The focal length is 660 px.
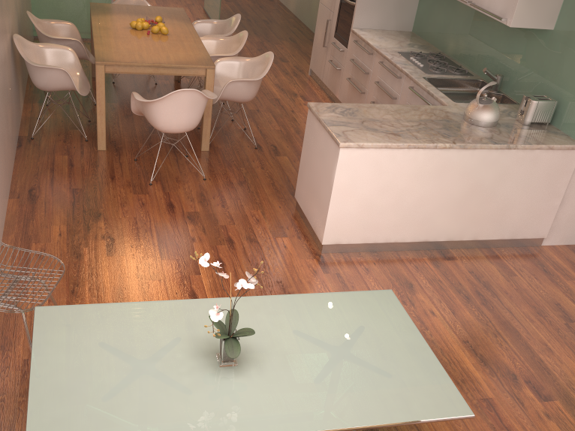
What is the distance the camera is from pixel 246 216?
529cm

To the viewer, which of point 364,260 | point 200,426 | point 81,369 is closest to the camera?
point 200,426

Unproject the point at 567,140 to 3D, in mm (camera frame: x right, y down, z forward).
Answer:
(2083, -556, 5111)

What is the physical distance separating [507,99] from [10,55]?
14.0ft

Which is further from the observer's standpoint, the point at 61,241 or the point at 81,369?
the point at 61,241

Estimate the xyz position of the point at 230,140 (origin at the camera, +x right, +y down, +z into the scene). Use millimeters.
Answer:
(-562, -741, 6591)

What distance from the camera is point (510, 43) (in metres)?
5.90

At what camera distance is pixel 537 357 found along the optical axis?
420cm

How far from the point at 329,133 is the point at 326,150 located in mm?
139

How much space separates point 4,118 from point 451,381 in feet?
12.6

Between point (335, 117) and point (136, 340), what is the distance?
253 centimetres

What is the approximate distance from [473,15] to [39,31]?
415 centimetres

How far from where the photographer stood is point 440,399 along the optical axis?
2926 mm

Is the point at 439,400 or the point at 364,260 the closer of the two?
the point at 439,400

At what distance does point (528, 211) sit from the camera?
5252mm

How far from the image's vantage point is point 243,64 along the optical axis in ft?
21.5

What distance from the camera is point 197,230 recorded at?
5.01 meters

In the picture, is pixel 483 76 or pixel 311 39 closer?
pixel 483 76

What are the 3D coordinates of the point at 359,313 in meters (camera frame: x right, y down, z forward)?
(0.37, 0.51, 3.41)

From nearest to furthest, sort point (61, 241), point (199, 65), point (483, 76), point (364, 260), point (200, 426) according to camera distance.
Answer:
1. point (200, 426)
2. point (61, 241)
3. point (364, 260)
4. point (199, 65)
5. point (483, 76)

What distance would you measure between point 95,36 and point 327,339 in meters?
4.28

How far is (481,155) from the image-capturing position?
4859 millimetres

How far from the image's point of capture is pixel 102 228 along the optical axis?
484cm
